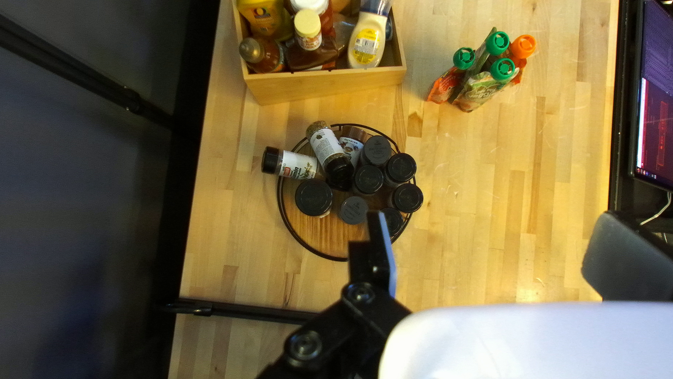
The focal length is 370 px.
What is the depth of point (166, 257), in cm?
88.9
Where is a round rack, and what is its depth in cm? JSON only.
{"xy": [321, 233], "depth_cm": 66.3}
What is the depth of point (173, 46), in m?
0.86
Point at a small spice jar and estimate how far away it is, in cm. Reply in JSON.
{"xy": [405, 201], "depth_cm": 54.6}
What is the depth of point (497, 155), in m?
0.69
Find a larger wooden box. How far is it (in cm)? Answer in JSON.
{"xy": [279, 87], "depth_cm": 62.5}
